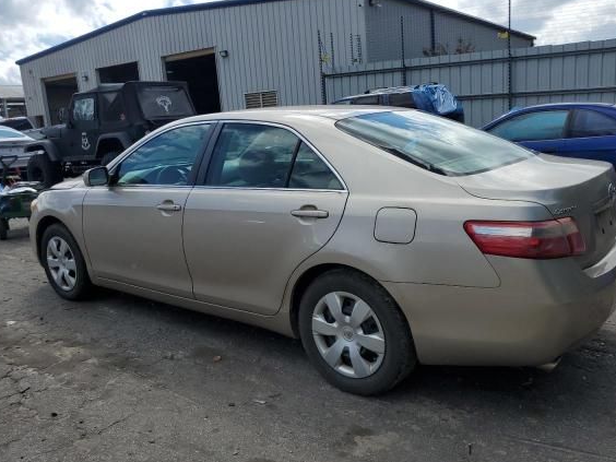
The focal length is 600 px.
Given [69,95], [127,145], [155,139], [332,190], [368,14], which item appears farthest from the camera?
[69,95]

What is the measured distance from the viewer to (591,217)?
2.95 metres

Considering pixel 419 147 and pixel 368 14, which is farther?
pixel 368 14

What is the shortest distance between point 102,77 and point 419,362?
27.3 meters

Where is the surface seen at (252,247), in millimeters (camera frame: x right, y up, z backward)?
(-329, -98, -3584)

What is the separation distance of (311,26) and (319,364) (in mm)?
17372

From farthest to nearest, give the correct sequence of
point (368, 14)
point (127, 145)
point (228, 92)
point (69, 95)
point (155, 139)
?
point (69, 95), point (228, 92), point (368, 14), point (127, 145), point (155, 139)

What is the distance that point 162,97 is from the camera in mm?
11654

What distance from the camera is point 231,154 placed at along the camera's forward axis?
393 centimetres

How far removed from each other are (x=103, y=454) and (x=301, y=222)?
1539mm

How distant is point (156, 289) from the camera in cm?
434

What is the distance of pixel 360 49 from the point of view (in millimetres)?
18501

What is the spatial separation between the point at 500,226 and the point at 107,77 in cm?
2771

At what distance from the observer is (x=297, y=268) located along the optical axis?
132 inches

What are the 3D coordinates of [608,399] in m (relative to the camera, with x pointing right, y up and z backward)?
(1.58, -0.89, -3.13)

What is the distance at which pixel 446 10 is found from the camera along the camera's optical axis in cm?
2356

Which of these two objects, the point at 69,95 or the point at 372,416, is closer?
the point at 372,416

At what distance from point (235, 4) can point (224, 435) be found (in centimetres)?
1997

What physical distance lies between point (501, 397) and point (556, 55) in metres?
13.4

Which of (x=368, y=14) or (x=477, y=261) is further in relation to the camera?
(x=368, y=14)

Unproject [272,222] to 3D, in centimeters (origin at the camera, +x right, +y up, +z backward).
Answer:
(-20, 5, -347)

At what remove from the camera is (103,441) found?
9.91 feet

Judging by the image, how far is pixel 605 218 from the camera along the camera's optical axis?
10.3 feet
